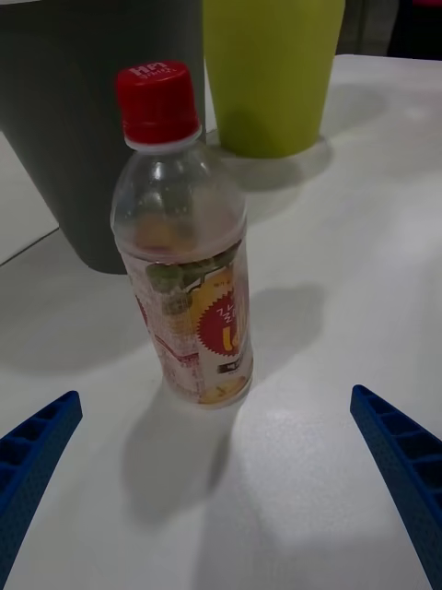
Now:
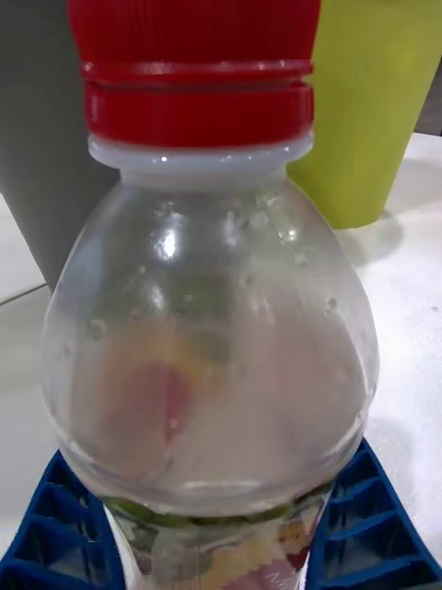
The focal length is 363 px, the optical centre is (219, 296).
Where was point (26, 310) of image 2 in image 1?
[44, 249]
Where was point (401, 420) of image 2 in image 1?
[320, 280]
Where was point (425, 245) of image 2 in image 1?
[350, 161]
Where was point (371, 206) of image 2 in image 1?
[306, 133]
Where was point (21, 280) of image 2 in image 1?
[33, 228]
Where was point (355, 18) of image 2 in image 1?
out of view
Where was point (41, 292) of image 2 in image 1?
[52, 235]
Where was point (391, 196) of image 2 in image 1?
[327, 122]
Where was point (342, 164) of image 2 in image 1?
[277, 101]
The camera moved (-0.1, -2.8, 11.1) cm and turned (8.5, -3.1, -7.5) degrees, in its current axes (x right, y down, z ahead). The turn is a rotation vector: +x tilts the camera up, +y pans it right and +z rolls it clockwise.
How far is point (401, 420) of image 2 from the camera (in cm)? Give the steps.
Same point in image 1: (320, 280)
Lens distortion: small
Without the rotation = (320, 280) rotated by (-8.5, 3.1, 7.5) degrees = (340, 349)
Shift in y = 349 − 420 = -71 px
Pixels from centre = 349 − 296 = 53 px
Depth = (focal length × move down − pixels from centre × move ahead) / shift = (363 × (-2.8) − 53 × 11.1) / (-71) = (-1016.4 − 588.3) / (-71) = -1604.7 / (-71) = 22.6 cm
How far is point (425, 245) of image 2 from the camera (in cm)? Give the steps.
Same point in image 1: (350, 161)
Lens distortion: small
Without the rotation = (350, 161) rotated by (-8.5, 3.1, 7.5) degrees = (380, 236)
Shift in x = 380 − 425 = -45 px
Pixels from centre = 380 − 219 = 161 px
Depth = (focal length × move right − pixels from centre × move ahead) / shift = (363 × (-0.1) − 161 × 11.1) / (-45) = (-36.3 − 1787.1) / (-45) = -1823.4 / (-45) = 40.5 cm
